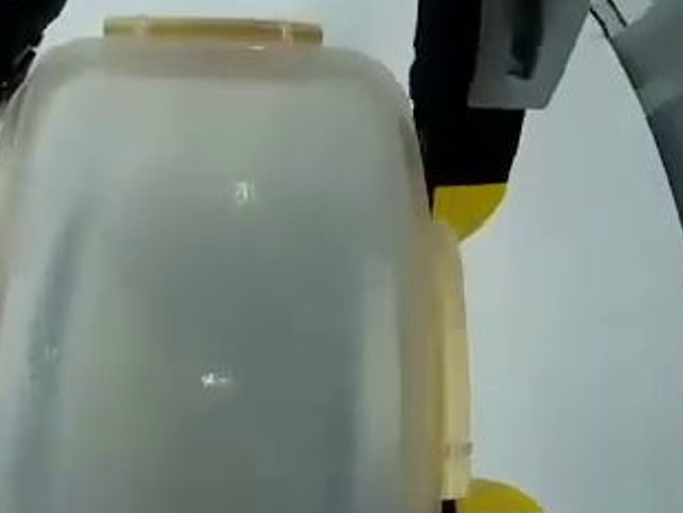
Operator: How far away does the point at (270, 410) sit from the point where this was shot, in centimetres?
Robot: Looks like 11.5 centimetres.
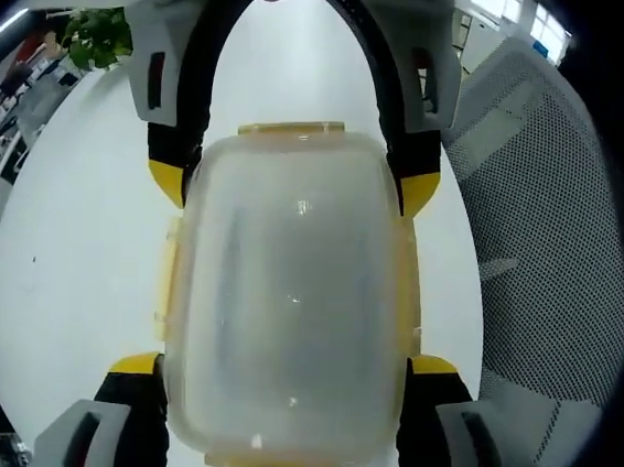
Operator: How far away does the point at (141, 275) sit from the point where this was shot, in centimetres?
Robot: Looks like 16.8 centimetres.
